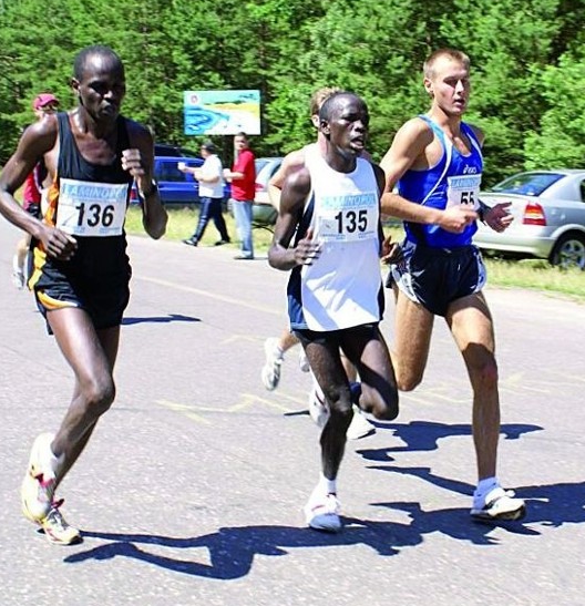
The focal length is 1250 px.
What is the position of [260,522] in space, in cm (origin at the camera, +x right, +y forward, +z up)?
(-14, 544, -95)

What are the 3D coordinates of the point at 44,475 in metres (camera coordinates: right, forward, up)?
(-0.99, 4.99, -0.69)

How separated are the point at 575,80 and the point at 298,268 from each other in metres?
20.0

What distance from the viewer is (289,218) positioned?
17.6 feet

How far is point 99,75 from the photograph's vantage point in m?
4.88

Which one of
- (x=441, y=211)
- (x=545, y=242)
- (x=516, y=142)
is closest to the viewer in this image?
(x=441, y=211)

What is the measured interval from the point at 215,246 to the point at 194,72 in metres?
24.3

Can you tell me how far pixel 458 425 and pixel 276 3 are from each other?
3359 centimetres

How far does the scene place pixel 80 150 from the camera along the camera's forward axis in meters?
4.96

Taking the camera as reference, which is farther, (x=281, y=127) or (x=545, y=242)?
(x=281, y=127)

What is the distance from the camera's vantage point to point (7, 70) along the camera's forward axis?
56702 millimetres

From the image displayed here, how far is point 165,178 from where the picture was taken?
99.0 feet

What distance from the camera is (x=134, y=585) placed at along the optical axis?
459 centimetres

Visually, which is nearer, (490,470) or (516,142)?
(490,470)

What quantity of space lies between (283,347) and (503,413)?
1544mm

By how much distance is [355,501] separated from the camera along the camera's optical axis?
5.87m

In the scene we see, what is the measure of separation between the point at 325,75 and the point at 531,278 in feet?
56.8

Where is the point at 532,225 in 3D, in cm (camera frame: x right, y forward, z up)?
(337, 1757, 109)

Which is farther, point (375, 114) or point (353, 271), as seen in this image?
point (375, 114)

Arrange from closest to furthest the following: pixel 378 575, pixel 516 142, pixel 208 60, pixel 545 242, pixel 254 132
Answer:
pixel 378 575 → pixel 545 242 → pixel 516 142 → pixel 254 132 → pixel 208 60

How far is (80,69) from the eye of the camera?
494 cm

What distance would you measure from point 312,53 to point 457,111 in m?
28.8

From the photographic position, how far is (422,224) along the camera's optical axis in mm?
5900
